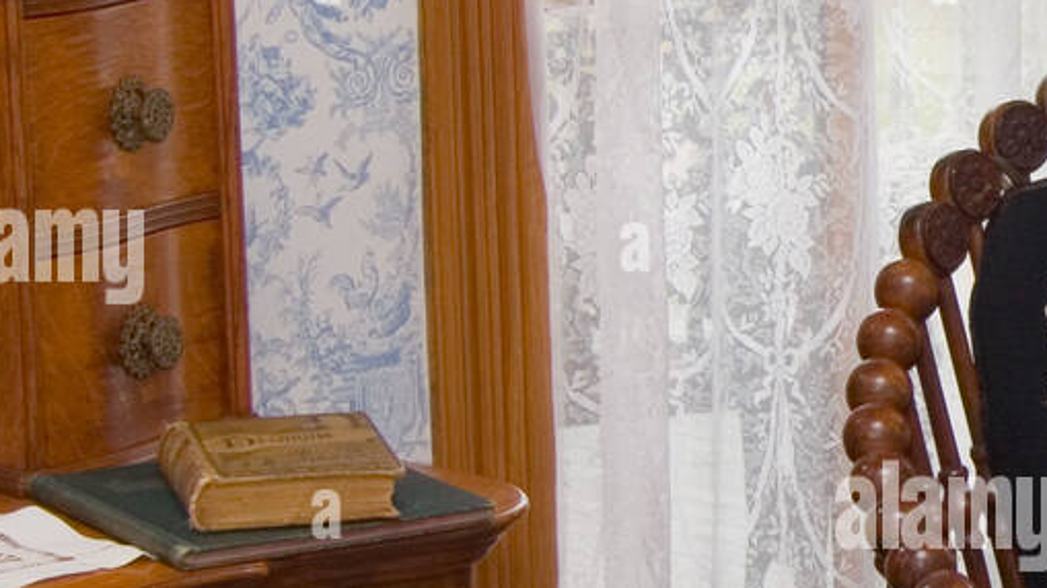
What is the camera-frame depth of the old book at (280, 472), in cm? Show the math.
Edges: (165, 480), (403, 467)
Real span parallel to the image plane ≈ 21.1 cm
Span in the image = sqrt((403 - 165)^2 + (480 - 467)^2) = 238 px
Focal length ≈ 3290 px
Distance from the camera = focal length * real span / span in the image = 3290 * 21.1 / 238 = 291.7 cm
